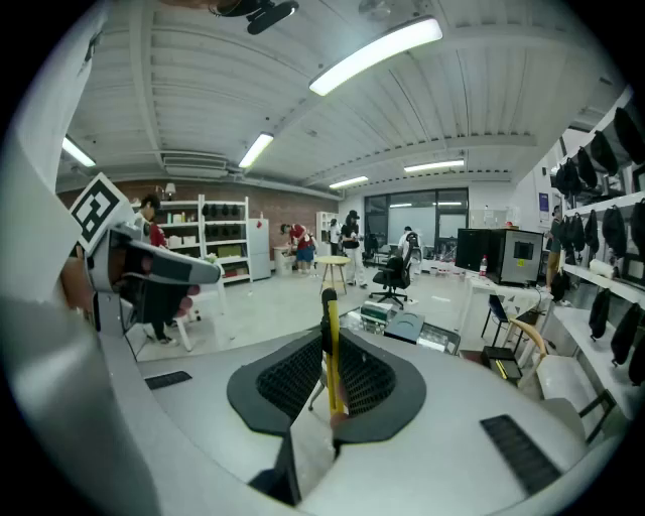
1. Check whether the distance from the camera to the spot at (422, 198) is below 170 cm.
No.
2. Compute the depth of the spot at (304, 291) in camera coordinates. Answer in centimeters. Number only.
295.8
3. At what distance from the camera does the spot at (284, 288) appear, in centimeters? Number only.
310.0
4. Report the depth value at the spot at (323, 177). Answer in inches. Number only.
156.9
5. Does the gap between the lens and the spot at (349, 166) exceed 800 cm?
No.
